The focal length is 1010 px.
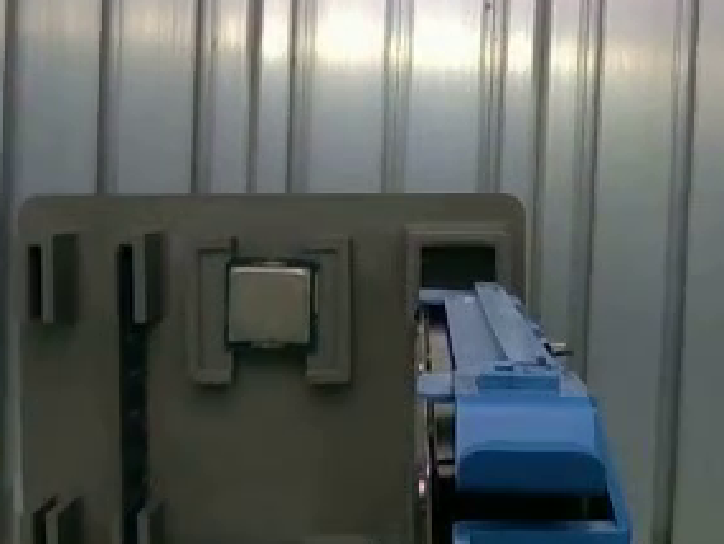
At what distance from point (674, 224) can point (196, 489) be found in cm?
22.8

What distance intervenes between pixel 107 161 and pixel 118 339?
0.079 m

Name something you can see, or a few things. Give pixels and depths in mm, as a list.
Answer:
- fixture tray (270, 502): 428 mm
- processor chip (270, 308): 407 mm

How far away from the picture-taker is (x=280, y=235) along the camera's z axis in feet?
1.360

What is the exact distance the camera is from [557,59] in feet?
1.350

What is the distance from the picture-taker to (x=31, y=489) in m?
0.436

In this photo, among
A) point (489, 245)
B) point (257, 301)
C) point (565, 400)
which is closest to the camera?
point (565, 400)

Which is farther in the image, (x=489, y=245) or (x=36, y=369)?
(x=36, y=369)

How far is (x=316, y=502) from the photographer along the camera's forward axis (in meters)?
0.426

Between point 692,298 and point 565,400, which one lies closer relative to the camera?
point 565,400

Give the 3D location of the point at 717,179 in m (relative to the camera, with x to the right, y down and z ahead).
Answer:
(0.149, -0.039, 0.412)

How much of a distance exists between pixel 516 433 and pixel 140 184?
0.329 m

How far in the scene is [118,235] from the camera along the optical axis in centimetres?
40.0

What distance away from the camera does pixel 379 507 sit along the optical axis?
42.6 cm

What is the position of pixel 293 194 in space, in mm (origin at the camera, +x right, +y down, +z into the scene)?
(-28, -32, 416)

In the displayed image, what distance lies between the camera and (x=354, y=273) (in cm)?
41.5

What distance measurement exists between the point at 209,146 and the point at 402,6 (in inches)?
3.93

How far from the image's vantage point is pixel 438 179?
1.373 ft
